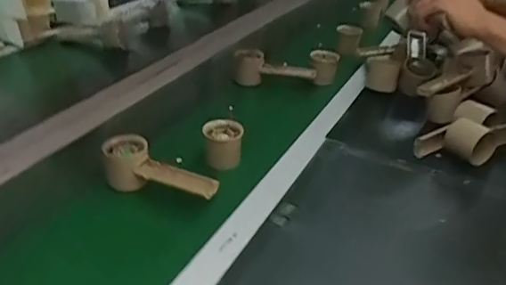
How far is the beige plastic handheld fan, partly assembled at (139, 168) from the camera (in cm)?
64.8
